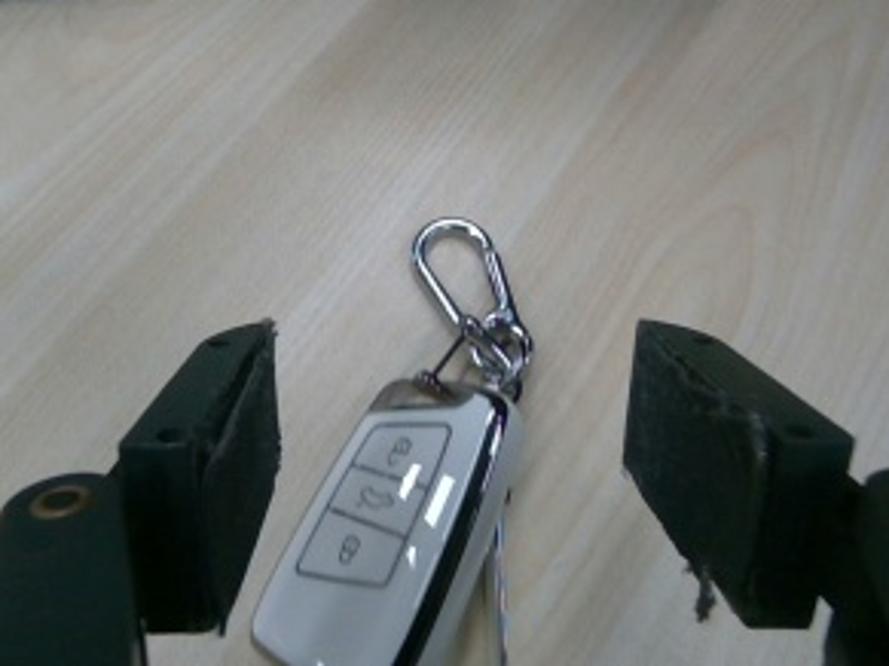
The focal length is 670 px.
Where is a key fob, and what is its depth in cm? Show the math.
Position in the image: (395, 542)
Edges: (314, 503), (482, 568)
Span in the image = √((482 − 314)² + (568 − 503)²) = 180 px
Physical span ≈ 3.8 cm
Distance = focal length × physical span ÷ span in the image = 670 × 3.8 ÷ 180 = 14.1 cm
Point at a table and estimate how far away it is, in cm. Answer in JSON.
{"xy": [62, 197], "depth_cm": 18.0}
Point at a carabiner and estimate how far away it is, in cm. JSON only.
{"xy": [459, 267], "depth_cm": 17.5}
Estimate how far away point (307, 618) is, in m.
0.13
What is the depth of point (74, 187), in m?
0.18
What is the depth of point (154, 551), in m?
0.07
